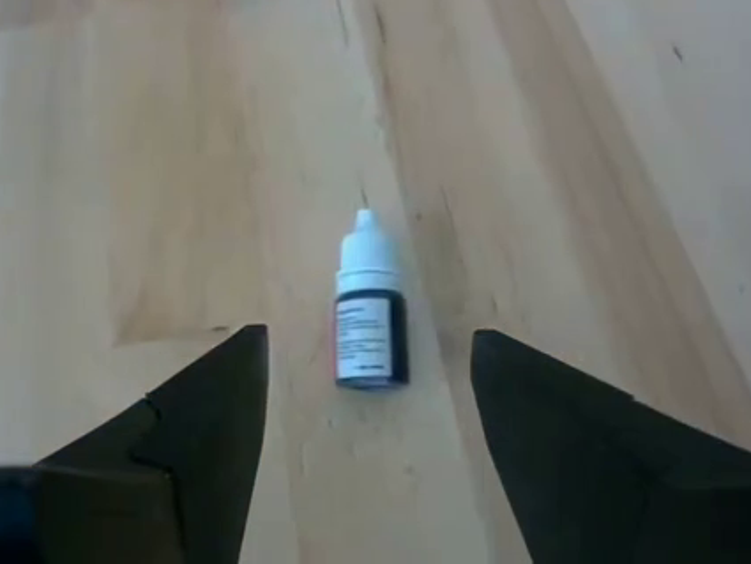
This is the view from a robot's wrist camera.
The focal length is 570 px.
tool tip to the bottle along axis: 0.03 meters
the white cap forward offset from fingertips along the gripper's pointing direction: 0.04 meters
